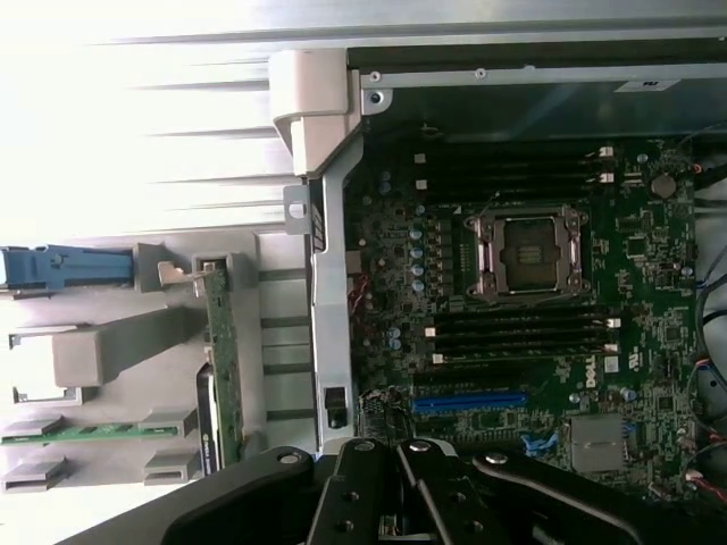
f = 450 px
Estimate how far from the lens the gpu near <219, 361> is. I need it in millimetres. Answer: Approximately 304mm
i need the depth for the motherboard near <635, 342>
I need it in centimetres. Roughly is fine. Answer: Approximately 37cm
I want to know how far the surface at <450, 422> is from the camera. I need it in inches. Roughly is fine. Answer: Approximately 14in
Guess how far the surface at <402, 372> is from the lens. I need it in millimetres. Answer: Approximately 363mm
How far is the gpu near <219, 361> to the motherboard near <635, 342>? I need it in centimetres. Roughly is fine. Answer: Approximately 33cm
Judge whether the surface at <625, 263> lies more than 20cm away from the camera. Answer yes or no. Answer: Yes
